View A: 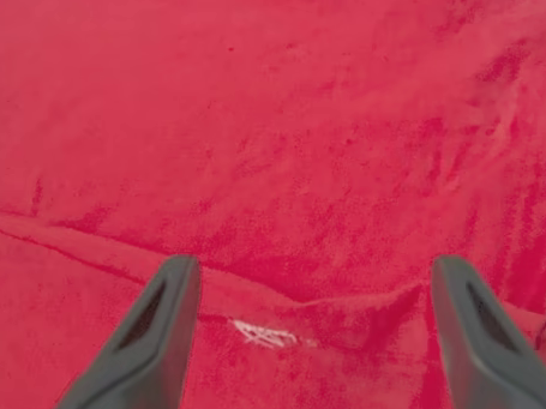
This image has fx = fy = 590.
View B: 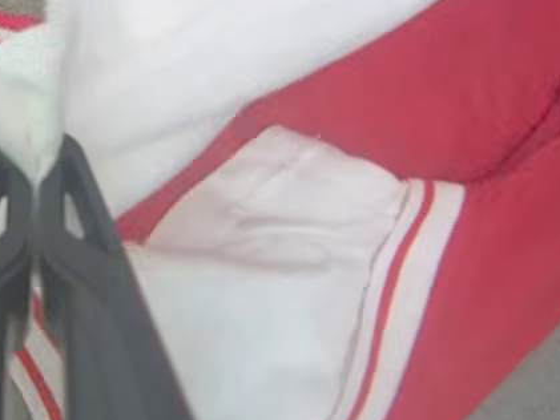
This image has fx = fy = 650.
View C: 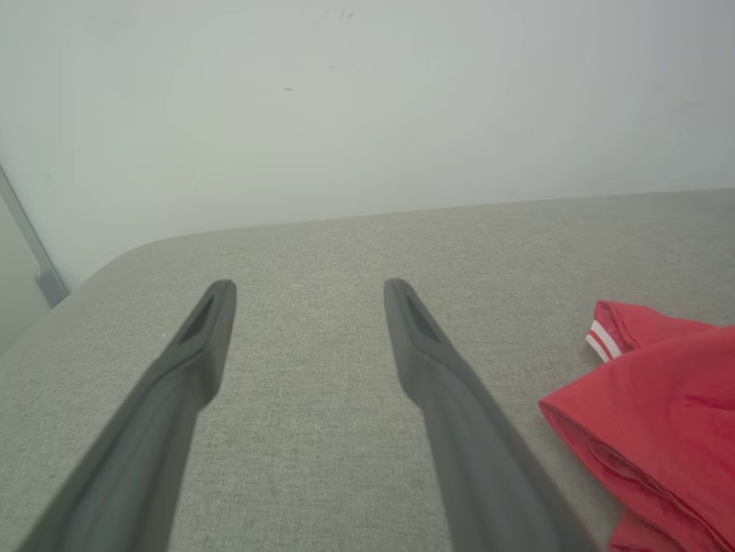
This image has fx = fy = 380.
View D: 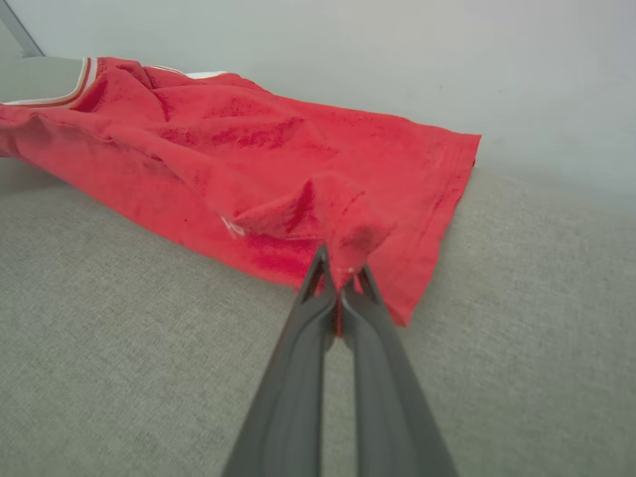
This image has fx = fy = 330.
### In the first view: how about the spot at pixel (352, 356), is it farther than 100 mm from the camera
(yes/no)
yes

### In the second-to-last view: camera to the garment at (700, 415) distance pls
~199 mm

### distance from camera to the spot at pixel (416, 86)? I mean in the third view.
~609 mm

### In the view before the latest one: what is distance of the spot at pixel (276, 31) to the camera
~562 mm

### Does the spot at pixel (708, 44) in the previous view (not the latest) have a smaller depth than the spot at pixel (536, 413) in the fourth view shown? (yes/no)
no

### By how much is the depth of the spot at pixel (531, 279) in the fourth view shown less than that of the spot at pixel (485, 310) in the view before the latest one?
108 mm

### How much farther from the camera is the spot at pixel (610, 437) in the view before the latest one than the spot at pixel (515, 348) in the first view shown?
100 mm

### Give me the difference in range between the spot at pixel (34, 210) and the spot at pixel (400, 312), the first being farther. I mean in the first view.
~62 mm

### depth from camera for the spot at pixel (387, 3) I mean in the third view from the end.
~153 mm

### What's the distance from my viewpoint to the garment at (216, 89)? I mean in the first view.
~230 mm

